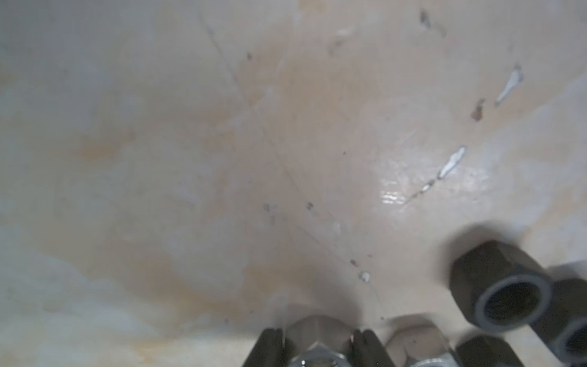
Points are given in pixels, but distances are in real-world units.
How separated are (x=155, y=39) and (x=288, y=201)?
0.157ft

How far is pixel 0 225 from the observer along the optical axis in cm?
8.1

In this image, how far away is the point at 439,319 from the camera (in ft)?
0.312

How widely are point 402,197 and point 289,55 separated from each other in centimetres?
4.7

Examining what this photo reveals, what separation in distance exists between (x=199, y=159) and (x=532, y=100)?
8.6 cm

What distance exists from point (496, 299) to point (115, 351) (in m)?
0.136

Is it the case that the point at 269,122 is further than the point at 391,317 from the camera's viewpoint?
No

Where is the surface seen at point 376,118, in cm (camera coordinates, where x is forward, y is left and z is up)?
(6.7, -2.1, 1.5)

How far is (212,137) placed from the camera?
2.74 inches

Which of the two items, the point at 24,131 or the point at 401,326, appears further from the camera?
the point at 401,326

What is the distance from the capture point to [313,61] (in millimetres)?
62

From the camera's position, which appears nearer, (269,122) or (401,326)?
(269,122)

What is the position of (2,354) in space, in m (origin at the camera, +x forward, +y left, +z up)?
(0.104, 0.106, -0.058)

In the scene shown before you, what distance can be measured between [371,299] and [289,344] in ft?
0.104

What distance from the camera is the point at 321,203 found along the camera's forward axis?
0.252 ft

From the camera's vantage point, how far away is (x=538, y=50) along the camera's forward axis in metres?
0.059

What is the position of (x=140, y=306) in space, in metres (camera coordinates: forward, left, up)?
(0.094, 0.052, -0.039)

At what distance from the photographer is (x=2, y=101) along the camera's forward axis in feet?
0.221

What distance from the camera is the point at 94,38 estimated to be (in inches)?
2.41

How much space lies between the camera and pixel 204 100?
6.6cm

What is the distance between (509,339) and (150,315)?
13.6cm
